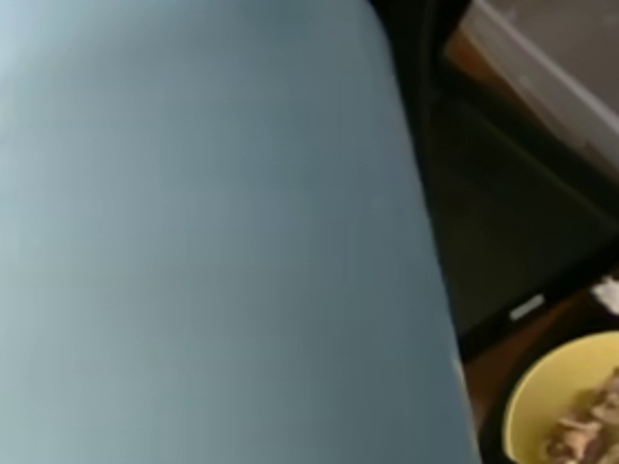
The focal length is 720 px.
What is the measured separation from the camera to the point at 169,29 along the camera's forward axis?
7.4cm

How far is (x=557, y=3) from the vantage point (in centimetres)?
70.7

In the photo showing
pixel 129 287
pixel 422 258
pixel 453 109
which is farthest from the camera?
pixel 453 109

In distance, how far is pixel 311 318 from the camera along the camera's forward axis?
0.068 meters

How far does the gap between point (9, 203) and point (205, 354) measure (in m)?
0.024

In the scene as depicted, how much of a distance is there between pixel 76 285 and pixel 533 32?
2.288ft

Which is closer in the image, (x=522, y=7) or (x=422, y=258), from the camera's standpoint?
(x=422, y=258)

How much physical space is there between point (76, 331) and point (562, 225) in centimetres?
54.2

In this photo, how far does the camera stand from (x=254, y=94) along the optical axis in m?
0.075

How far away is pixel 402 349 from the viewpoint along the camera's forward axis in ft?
0.245

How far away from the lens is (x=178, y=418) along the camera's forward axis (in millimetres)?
60

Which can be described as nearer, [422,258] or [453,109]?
[422,258]

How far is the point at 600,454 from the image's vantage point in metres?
0.442

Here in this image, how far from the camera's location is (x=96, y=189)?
6.6 centimetres

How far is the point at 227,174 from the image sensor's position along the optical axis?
0.070 m

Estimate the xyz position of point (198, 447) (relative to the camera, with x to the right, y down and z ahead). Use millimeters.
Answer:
(-9, 18, 60)

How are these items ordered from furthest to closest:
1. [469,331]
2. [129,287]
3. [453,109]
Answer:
[453,109], [469,331], [129,287]

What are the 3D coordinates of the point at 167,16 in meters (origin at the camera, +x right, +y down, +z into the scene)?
(-0.015, -0.023, 0.075)

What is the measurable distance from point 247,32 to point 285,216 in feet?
0.072

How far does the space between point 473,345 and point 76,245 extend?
1.598 ft

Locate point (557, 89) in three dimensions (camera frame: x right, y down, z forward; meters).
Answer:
(0.168, -0.100, 0.544)

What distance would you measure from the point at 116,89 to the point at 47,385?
0.098 ft

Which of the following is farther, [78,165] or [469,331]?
[469,331]
